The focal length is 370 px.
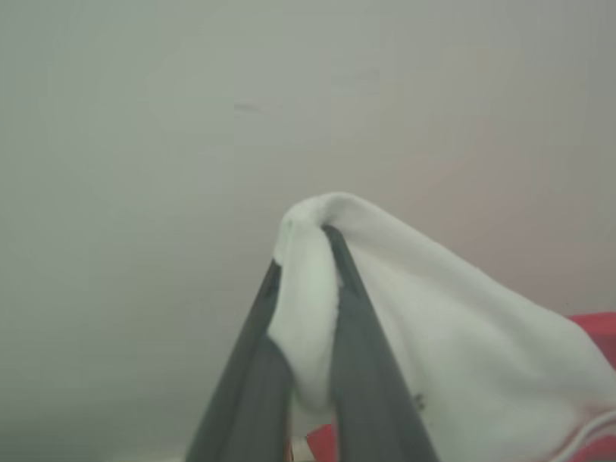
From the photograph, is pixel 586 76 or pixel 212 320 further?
pixel 212 320

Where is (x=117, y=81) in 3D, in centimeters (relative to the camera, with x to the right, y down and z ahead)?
(-10.2, -8.1, 19.9)

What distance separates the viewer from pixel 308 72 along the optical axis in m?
0.204

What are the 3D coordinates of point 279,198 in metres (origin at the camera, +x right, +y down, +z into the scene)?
(-0.018, -0.022, 0.240)

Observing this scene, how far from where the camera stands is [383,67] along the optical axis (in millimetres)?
205

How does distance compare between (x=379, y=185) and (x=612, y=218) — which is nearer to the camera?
(x=379, y=185)

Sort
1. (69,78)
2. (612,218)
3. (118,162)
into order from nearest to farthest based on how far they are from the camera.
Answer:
(69,78), (118,162), (612,218)

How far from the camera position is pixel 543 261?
287 mm

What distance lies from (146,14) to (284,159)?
104 millimetres

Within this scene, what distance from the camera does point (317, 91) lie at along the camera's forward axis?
209mm

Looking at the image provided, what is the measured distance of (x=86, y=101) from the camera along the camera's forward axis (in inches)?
8.01

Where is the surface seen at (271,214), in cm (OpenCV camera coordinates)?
(-2.4, -1.1, 24.7)

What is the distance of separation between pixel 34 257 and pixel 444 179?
275mm

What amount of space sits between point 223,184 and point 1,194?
0.131 metres

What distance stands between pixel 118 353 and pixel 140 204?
0.132 metres

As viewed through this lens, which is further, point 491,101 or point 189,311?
point 189,311

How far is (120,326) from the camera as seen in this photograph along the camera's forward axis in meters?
0.282

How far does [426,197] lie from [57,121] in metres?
0.228

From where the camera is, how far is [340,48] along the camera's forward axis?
19.9cm

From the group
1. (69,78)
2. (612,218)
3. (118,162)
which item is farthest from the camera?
(612,218)

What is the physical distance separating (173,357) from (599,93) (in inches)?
14.15

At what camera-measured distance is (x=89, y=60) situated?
193 millimetres

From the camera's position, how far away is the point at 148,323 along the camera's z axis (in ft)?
0.926
